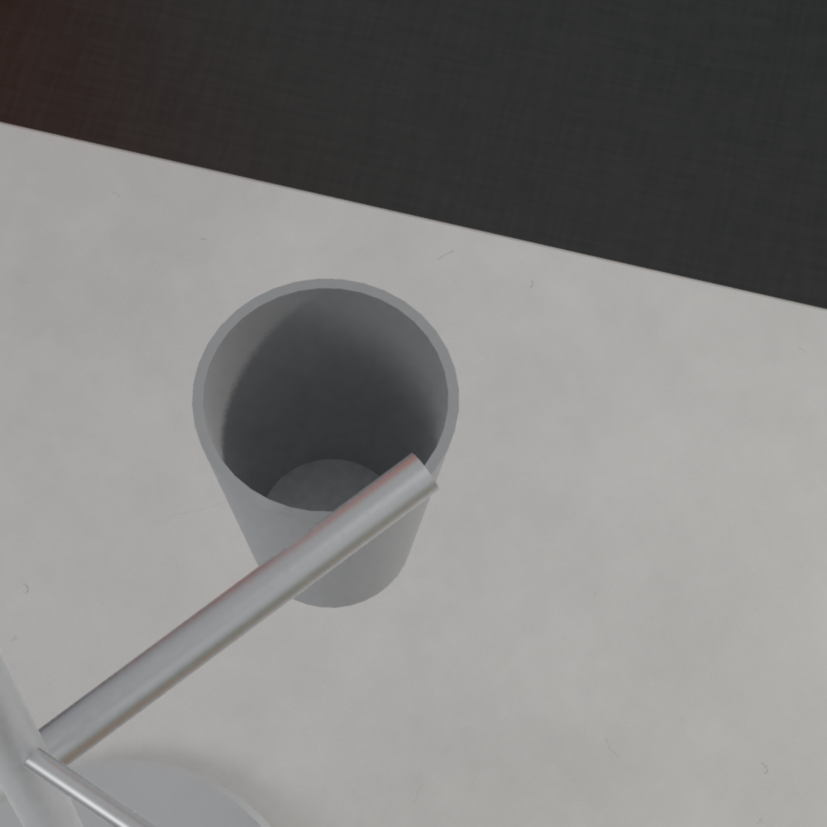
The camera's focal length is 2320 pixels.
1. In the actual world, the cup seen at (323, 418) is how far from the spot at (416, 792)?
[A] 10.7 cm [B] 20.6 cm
[B] 20.6 cm
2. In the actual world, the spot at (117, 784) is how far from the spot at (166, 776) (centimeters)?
1.8 cm
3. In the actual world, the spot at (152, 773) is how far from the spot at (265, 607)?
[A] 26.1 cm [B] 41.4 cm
[A] 26.1 cm
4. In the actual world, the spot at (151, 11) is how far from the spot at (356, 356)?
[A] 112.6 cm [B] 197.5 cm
[A] 112.6 cm
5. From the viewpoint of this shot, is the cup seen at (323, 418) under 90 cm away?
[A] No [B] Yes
[B] Yes
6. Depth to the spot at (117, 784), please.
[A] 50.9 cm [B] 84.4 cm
[B] 84.4 cm
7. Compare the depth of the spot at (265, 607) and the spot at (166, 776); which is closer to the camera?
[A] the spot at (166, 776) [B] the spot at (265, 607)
[B] the spot at (265, 607)
